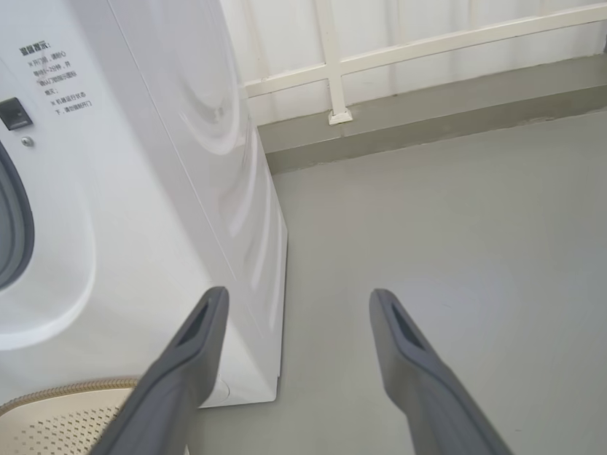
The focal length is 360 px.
How far is the point at column 20, row 327 from where the picture was taken?
A: 15.5 cm B: 9.6 cm C: 25.2 cm D: 41.0 cm
D: 41.0 cm

What is the range offset of the white railing at column 477, row 32 behind the basket at column 51, row 437?
A: 23.7 cm B: 48.9 cm
B: 48.9 cm

Please compare the point at column 482, row 46 and the point at column 49, row 223 and say which is nearer to the camera.
A: the point at column 482, row 46 B: the point at column 49, row 223
B: the point at column 49, row 223

At what distance from the camera does the point at column 310, row 331 appear?
A: 59.4 cm B: 95.6 cm C: 153.8 cm D: 37.0 cm
A: 59.4 cm

Estimate depth: the point at column 60, row 373.
A: 21.5 cm B: 5.0 cm C: 44.2 cm D: 10.4 cm
C: 44.2 cm

How far does the camera sit from the point at column 463, row 49?
A: 109.0 cm B: 200.2 cm
A: 109.0 cm

Give me the range from the camera to the point at column 149, row 192.
A: 128.5 cm B: 28.3 cm C: 60.3 cm
B: 28.3 cm

If you stretched a string from the white railing at column 477, row 32 straight to the basket at column 51, row 437, how long would it be?
A: 123.5 cm B: 82.9 cm
A: 123.5 cm

